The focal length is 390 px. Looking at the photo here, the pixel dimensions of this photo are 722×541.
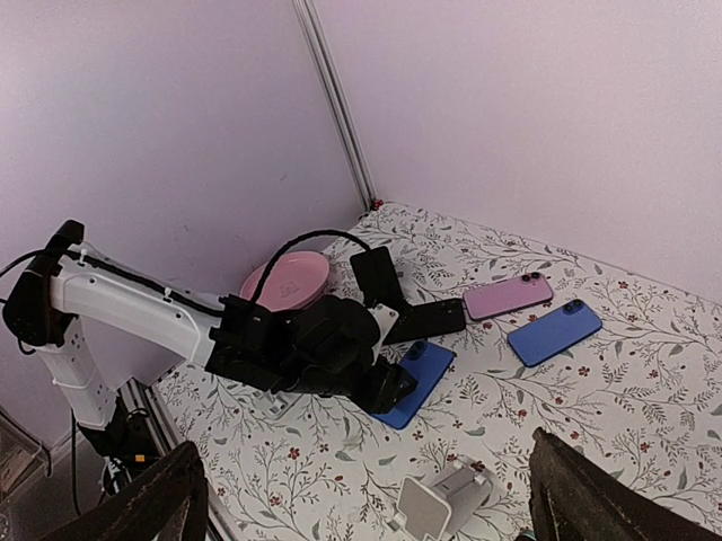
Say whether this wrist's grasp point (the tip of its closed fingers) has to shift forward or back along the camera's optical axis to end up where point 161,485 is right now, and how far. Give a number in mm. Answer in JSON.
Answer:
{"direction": "back", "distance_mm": 22}

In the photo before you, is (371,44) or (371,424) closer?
(371,424)

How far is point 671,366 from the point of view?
1.344ft

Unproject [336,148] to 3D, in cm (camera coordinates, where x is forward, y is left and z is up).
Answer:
(91.1, 6.3, 29.5)

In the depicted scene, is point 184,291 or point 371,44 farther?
point 371,44

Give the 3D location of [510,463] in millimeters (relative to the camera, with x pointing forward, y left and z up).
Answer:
(405, -181, -239)

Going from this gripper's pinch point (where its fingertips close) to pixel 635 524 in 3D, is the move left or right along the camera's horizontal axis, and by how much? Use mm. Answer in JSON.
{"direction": "right", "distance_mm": 48}

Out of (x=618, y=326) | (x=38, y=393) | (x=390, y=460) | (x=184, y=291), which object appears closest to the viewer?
(x=184, y=291)

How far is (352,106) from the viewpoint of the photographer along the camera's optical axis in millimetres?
848

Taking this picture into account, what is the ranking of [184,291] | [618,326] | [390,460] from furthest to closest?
[618,326] → [390,460] → [184,291]

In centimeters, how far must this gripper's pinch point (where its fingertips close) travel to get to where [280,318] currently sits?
31.7

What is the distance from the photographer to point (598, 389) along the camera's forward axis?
1.424 ft

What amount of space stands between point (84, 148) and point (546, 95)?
0.78 m

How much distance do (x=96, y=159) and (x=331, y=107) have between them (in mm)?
538

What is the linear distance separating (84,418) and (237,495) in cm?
24.9

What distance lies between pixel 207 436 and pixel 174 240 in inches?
15.29

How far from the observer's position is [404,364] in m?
0.57

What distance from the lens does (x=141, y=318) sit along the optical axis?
0.32 m

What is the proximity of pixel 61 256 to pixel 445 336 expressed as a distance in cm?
53.3

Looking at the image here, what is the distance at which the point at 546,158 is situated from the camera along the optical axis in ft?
1.89

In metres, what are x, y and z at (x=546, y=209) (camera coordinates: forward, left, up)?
(0.638, -0.334, 0.108)

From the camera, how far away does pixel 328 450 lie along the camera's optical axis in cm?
49.3

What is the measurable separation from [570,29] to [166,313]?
0.61 metres

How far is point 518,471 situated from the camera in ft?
1.29

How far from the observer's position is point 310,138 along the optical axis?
0.85 m

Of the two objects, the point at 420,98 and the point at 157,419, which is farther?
the point at 420,98

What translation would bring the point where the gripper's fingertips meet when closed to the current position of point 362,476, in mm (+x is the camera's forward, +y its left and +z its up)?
(357, 1, -217)
